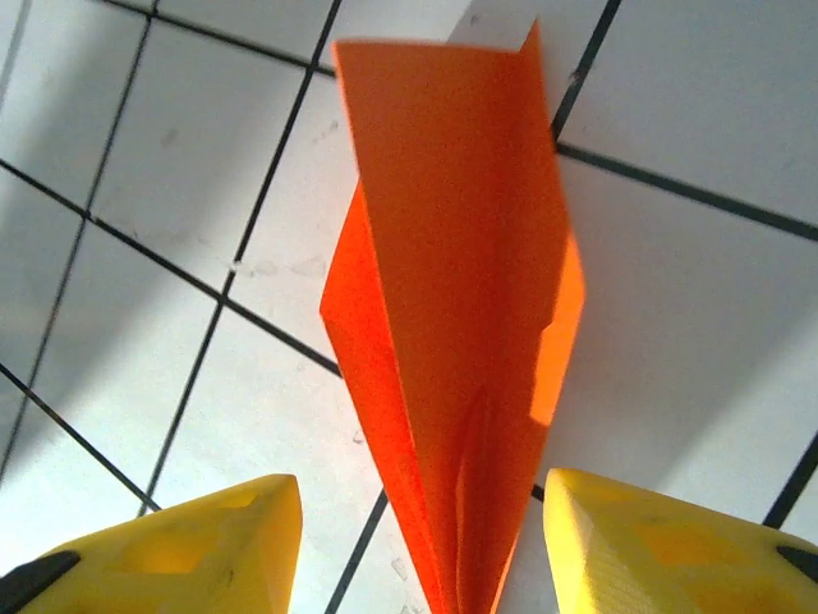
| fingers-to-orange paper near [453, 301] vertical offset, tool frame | 1.1 centimeters up |
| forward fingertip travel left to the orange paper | 6.1 centimeters |
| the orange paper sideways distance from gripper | 1.0 centimeters to the right |
